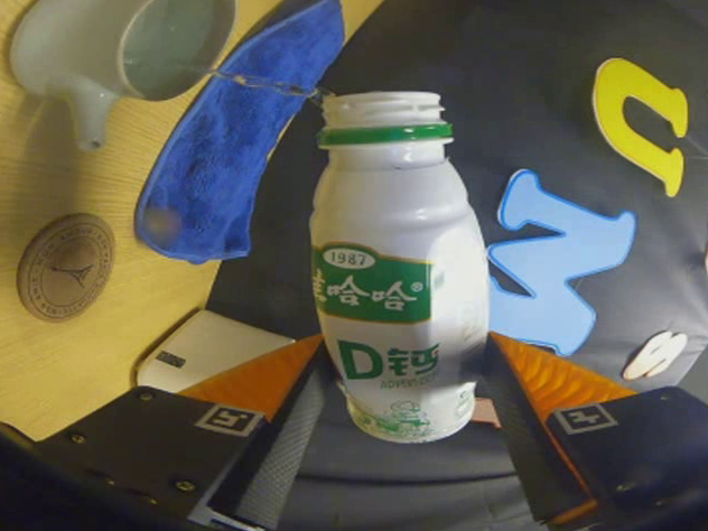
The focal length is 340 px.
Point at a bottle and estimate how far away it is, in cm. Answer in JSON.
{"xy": [400, 253], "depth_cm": 9.3}
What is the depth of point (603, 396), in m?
0.076
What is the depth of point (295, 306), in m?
0.527
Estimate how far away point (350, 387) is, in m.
0.122
